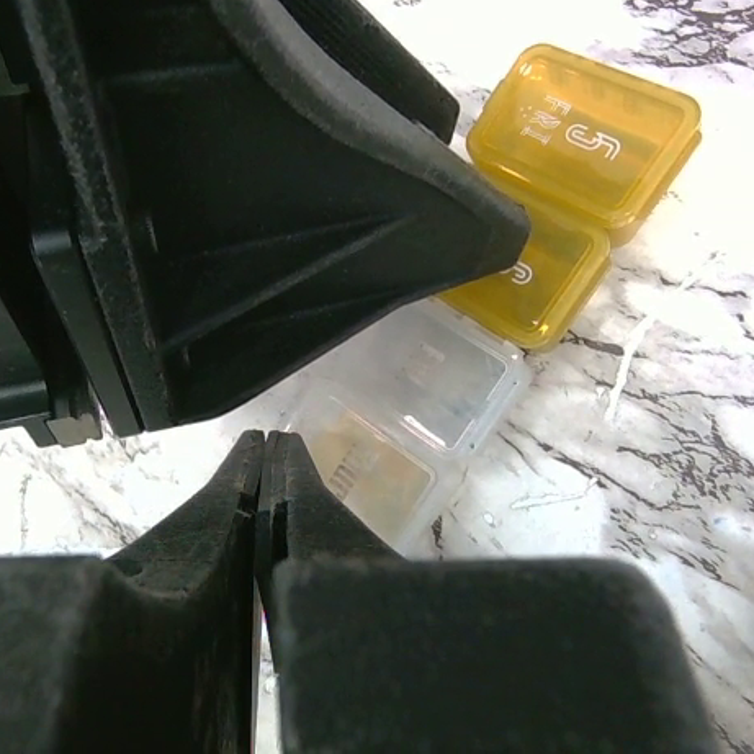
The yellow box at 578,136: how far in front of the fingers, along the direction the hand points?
3.8 cm.
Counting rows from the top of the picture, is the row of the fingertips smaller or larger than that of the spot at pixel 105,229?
Larger.
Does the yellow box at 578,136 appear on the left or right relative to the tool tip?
Right.
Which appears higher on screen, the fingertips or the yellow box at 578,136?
The yellow box at 578,136.
